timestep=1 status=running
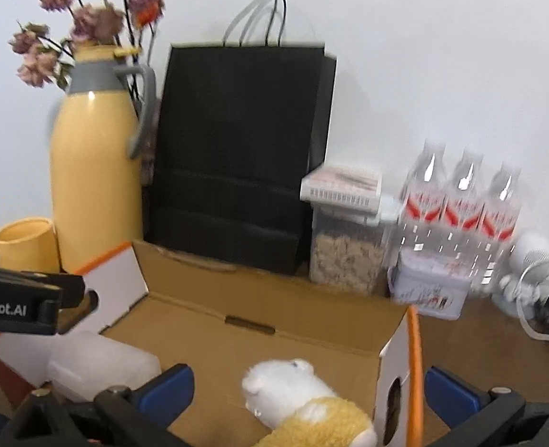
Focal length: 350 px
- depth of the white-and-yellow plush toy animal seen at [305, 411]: 21cm
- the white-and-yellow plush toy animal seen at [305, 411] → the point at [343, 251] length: 28cm
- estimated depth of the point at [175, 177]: 54cm
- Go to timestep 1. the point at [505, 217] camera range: 45cm
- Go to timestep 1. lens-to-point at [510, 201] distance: 45cm
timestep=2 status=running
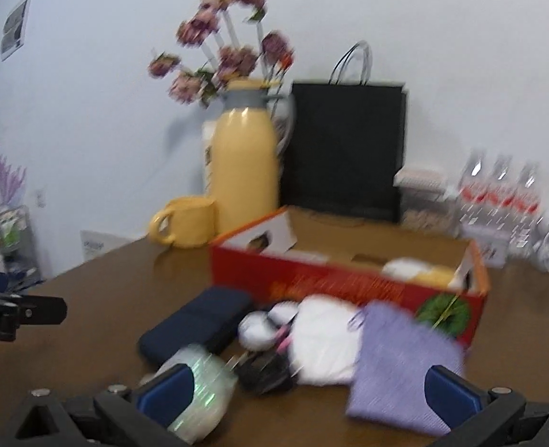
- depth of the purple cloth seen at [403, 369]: 26cm
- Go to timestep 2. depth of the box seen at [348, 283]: 37cm
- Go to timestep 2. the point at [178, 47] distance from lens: 97cm
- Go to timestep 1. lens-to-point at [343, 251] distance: 47cm
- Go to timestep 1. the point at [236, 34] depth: 56cm
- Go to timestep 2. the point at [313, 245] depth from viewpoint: 63cm
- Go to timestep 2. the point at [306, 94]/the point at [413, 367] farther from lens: the point at [306, 94]
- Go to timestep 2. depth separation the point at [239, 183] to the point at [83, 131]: 57cm
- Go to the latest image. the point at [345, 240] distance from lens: 60cm
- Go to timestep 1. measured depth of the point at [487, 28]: 43cm
